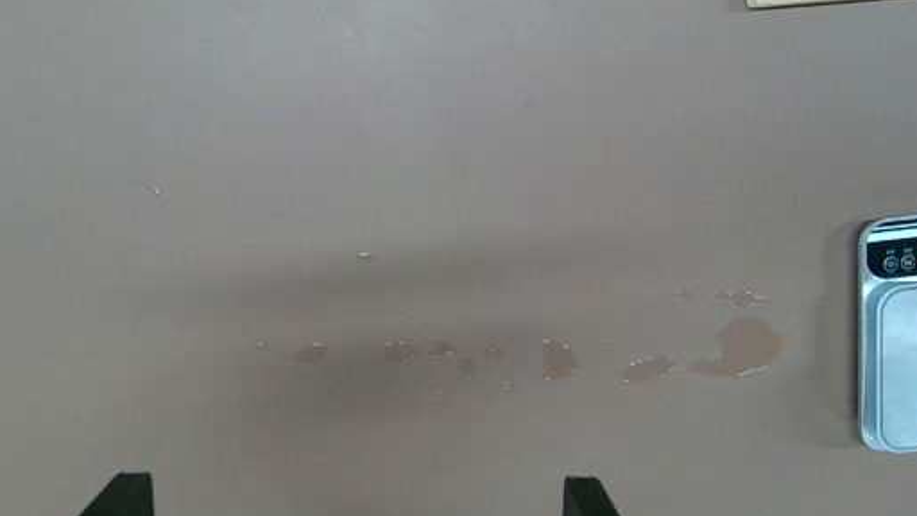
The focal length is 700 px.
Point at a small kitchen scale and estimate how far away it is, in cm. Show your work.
Location: (914, 262)
Edges: (915, 215), (915, 450)
Span in pixels = 450 − 215 = 235 px
True span ≈ 19.6 cm
Depth = focal length × true span / span in pixels = 700 × 19.6 / 235 = 58.4 cm
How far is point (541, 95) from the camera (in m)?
0.554
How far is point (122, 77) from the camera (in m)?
0.545
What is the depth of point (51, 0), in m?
0.534
